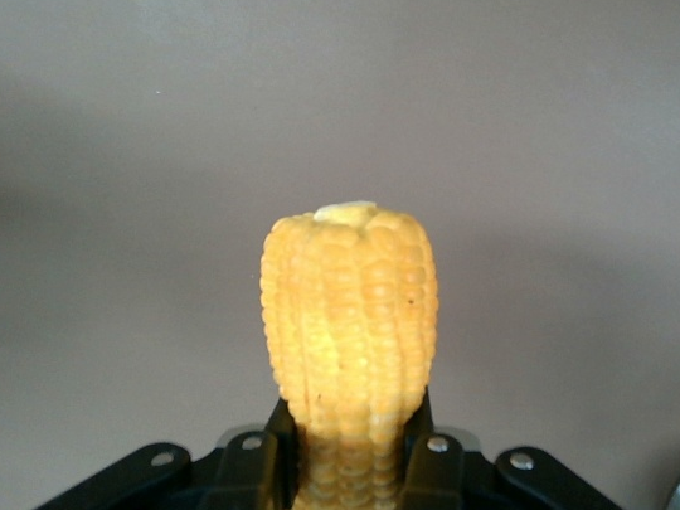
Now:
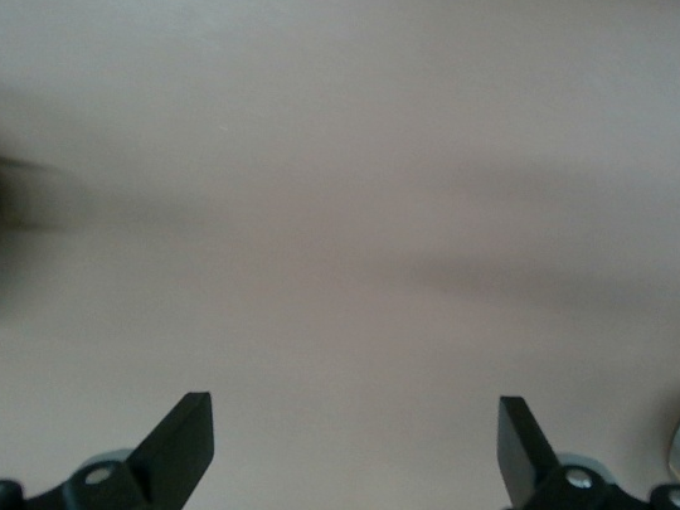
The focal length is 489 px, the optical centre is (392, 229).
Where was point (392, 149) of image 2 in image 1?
[346, 132]
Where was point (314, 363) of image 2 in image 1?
[244, 381]
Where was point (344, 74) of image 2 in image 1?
[296, 42]
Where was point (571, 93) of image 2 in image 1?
[557, 81]
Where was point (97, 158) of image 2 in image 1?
[10, 120]
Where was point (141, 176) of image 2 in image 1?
[59, 145]
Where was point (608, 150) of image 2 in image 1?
[599, 151]
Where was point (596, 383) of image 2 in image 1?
[576, 431]
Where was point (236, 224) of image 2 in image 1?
[163, 209]
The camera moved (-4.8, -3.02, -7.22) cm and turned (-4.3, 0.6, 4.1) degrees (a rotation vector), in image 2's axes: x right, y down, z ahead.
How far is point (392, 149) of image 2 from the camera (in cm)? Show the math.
In image 1: (346, 132)
Lens distortion: small
With the camera's turn undone = (346, 132) rotated by (4.3, -0.6, -4.1) degrees = (332, 97)
Disparity in x = 332 − 392 = -60 px
Pixels from centre = 332 − 392 = -60 px
Depth = (focal length × move right − pixels from centre × move ahead) / disparity = (489 × (-4.8) − (-60) × (-7.22)) / (-60) = (-2347.2 − 433.2) / (-60) = -2780.4 / (-60) = 46.3 cm
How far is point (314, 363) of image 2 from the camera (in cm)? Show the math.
In image 1: (244, 381)
Lens distortion: small
With the camera's turn undone = (244, 381) rotated by (4.3, -0.6, -4.1) degrees = (251, 352)
Disparity in x = 251 − 314 = -63 px
Pixels from centre = 251 − 392 = -141 px
Depth = (focal length × move right − pixels from centre × move ahead) / disparity = (489 × (-4.8) − (-141) × (-7.22)) / (-63) = (-2347.2 − 1018.02) / (-63) = -3365.22 / (-63) = 53.4 cm
